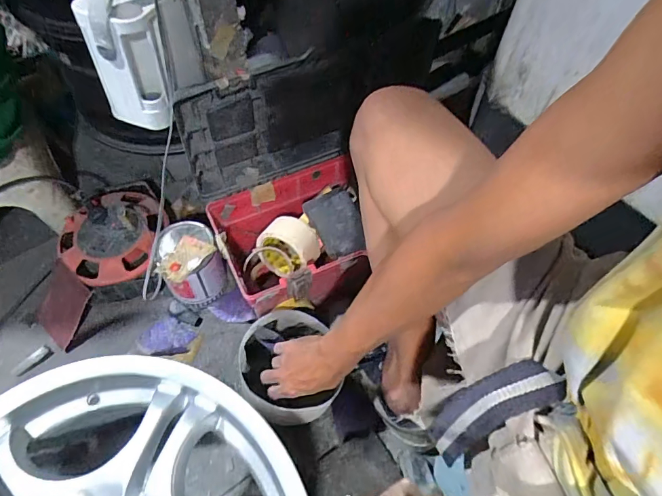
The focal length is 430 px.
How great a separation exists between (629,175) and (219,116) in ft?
1.560

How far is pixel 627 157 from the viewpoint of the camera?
265 mm

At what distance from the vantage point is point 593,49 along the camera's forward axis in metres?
0.465

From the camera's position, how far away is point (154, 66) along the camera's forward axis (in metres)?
0.525

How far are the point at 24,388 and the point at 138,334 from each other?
0.258 meters

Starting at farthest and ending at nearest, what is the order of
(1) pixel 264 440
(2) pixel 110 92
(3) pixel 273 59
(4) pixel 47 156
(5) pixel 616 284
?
(3) pixel 273 59 > (4) pixel 47 156 > (2) pixel 110 92 > (1) pixel 264 440 > (5) pixel 616 284

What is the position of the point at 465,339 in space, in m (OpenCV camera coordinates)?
(0.133, 0.092, 0.447)

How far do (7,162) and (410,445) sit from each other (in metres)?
0.762

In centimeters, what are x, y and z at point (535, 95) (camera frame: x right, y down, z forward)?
(24.6, -18.7, 55.1)

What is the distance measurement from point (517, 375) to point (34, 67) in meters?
0.982

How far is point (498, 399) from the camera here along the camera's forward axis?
14.44 inches

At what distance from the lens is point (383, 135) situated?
1.564 ft

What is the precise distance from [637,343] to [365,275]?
1.444 feet

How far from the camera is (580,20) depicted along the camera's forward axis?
45.6cm

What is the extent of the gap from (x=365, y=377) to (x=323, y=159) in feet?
1.221

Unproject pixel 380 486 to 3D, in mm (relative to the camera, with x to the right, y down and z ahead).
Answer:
(67, 335, 612)

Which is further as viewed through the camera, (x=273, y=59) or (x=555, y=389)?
(x=273, y=59)

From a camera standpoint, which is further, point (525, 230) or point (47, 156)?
point (47, 156)

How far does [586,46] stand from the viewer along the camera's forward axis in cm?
46.8

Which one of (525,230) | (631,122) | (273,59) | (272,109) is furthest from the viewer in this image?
(273,59)

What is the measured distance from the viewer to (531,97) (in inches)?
21.91

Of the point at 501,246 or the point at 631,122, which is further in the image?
the point at 501,246

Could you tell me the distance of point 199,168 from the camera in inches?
26.13
